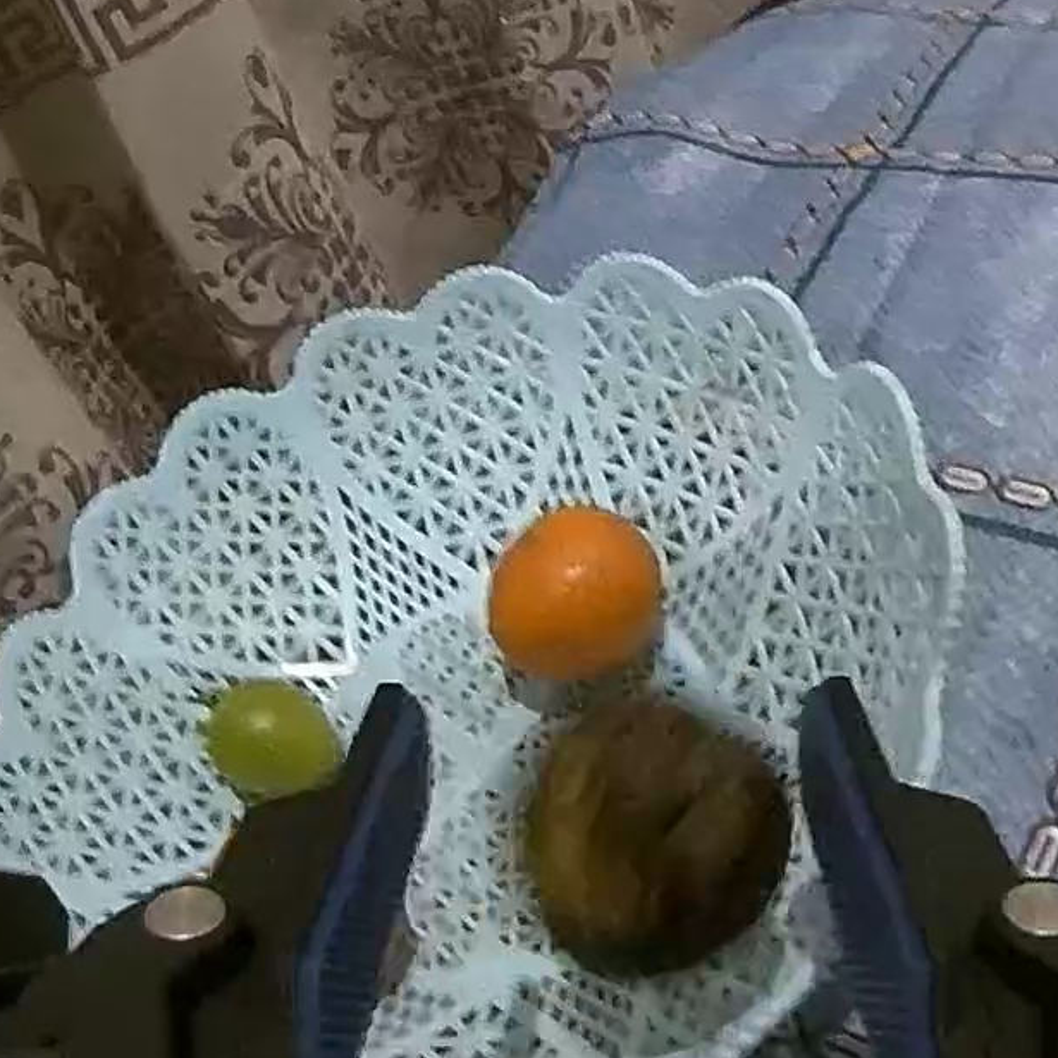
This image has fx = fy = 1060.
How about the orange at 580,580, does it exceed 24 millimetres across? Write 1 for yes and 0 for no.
1

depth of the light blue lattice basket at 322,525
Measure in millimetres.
Approximately 275 millimetres.

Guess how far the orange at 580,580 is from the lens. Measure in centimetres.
About 21.8 centimetres from the camera.

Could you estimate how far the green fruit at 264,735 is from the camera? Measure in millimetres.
225 millimetres from the camera.

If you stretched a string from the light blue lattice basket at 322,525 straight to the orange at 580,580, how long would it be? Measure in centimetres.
They're about 9.2 centimetres apart.

